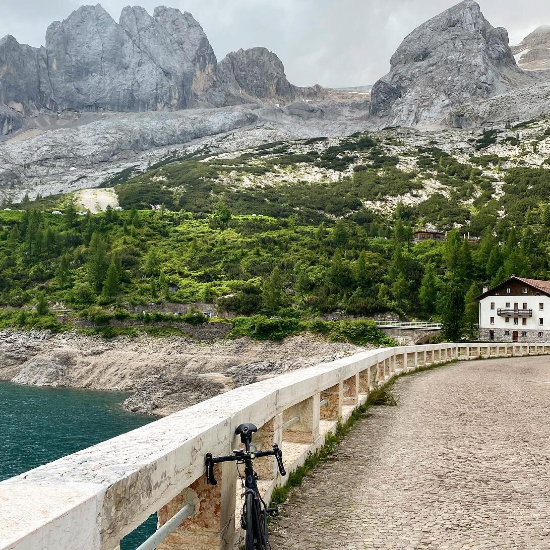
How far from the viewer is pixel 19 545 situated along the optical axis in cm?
206

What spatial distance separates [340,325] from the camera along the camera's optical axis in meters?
64.5

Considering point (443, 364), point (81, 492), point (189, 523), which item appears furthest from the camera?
point (443, 364)

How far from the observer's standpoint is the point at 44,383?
5707 centimetres

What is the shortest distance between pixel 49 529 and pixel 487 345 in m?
44.5

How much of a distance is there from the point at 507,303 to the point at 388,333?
1573 cm

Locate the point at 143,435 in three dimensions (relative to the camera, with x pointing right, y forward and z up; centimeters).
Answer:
(-103, 418, -126)

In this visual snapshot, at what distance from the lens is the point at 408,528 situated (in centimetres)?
591

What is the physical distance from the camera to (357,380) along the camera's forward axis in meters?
14.2

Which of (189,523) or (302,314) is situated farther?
(302,314)

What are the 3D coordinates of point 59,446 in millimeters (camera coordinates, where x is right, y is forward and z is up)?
(-11368, 28280, -9119)

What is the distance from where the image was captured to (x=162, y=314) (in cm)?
7110

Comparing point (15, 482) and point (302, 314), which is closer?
point (15, 482)

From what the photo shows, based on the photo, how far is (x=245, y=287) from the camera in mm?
80058

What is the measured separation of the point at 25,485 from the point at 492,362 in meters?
36.2

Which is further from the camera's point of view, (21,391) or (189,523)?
(21,391)

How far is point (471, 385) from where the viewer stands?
2042 cm

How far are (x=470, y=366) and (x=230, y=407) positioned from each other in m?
29.0

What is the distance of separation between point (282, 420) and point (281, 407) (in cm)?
26

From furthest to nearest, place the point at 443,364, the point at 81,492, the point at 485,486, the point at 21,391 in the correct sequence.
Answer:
the point at 21,391 → the point at 443,364 → the point at 485,486 → the point at 81,492

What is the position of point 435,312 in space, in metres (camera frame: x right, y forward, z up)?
(22.66, 75.21, -5.42)

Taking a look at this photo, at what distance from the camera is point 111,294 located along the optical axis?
263 ft

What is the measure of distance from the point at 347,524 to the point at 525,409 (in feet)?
34.8
